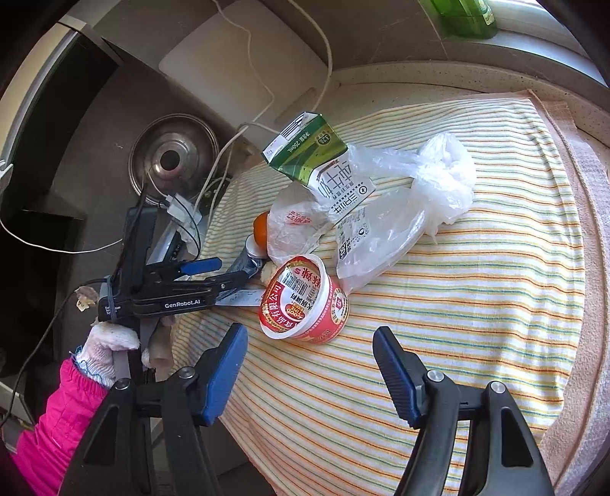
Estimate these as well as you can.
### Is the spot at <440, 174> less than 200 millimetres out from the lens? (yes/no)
yes

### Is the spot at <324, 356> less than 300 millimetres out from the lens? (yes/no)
yes

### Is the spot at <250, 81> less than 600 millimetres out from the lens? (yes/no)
yes

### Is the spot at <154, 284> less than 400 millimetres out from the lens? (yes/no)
yes

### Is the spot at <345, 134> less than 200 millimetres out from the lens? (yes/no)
no

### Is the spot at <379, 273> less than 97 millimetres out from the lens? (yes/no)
no

